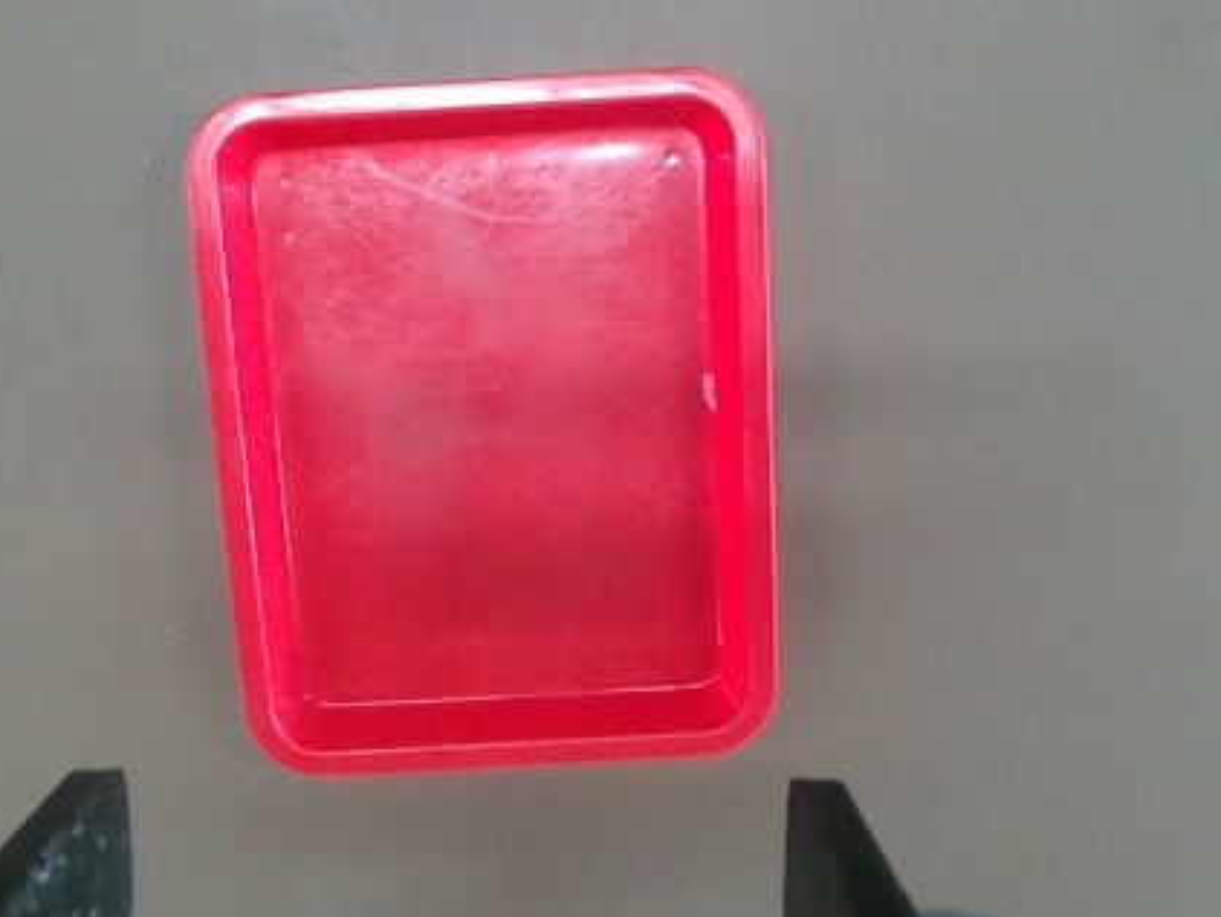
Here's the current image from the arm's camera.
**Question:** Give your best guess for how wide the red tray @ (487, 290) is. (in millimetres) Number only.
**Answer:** 264

